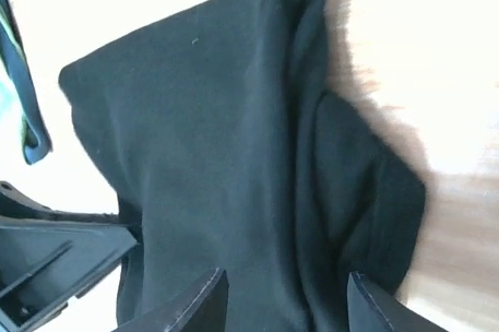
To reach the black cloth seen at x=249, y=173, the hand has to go left.
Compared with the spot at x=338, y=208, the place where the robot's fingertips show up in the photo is lower.
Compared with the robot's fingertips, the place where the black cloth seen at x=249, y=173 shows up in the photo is higher.
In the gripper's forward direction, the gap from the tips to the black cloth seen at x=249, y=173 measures 0.039 m.
